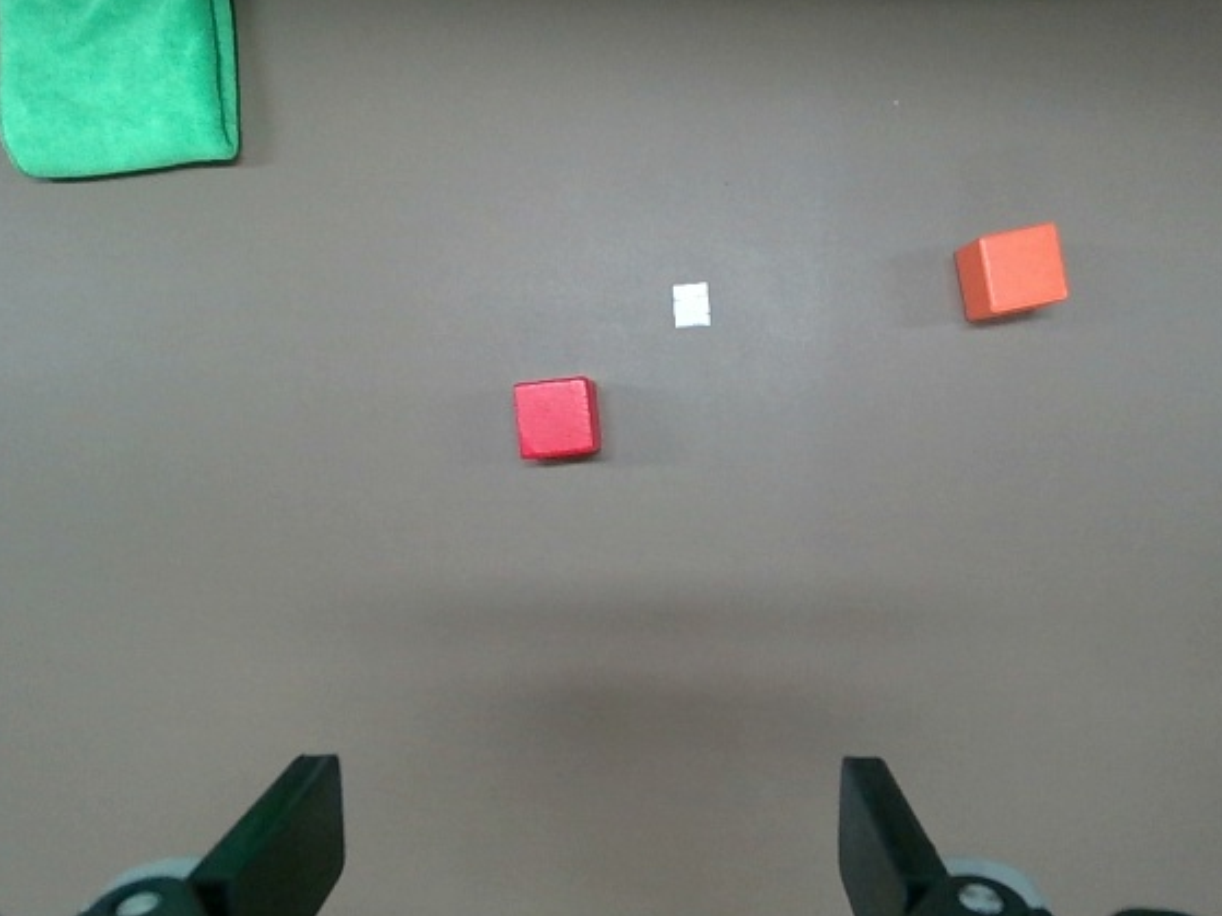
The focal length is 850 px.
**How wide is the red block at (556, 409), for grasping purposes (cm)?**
Something like 5.3 centimetres.

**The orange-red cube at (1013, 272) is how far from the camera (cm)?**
Depth: 53.3 centimetres.

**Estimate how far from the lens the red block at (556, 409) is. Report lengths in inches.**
Depth: 21.7 inches.

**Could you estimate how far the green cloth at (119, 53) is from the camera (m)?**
It's roughly 0.581 metres from the lens.

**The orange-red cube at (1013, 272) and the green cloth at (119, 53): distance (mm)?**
About 620 millimetres apart.

